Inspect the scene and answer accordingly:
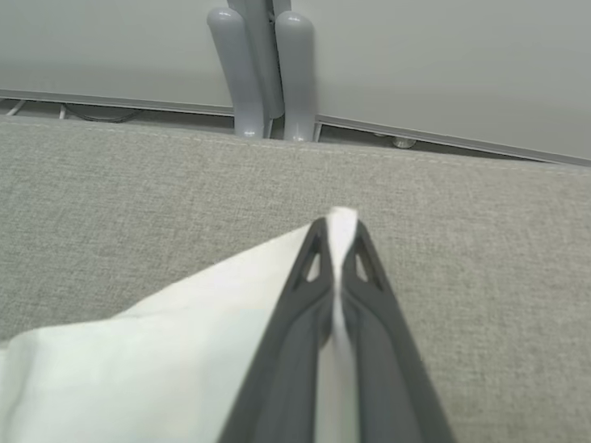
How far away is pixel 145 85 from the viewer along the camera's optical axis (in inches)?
20.50

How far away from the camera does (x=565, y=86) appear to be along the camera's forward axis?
0.389 metres

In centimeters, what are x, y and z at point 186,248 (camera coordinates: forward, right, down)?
(16.7, -4.4, 1.0)

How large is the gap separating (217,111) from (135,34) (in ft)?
0.433

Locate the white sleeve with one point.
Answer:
[149,374]

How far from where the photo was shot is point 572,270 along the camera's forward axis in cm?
15.0

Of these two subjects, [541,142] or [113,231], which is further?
[541,142]

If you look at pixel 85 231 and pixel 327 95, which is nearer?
pixel 85 231

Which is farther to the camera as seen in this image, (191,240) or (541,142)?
(541,142)

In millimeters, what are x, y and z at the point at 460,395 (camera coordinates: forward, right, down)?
(130, 56, 60)

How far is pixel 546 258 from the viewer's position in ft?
0.505

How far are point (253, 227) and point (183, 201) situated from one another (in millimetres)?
36

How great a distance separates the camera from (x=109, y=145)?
204 millimetres

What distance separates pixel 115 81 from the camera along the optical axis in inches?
20.67

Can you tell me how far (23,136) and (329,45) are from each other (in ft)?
1.000

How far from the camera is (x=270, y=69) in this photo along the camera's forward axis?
18.49 inches

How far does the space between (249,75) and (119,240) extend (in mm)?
345

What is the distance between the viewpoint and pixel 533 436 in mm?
123
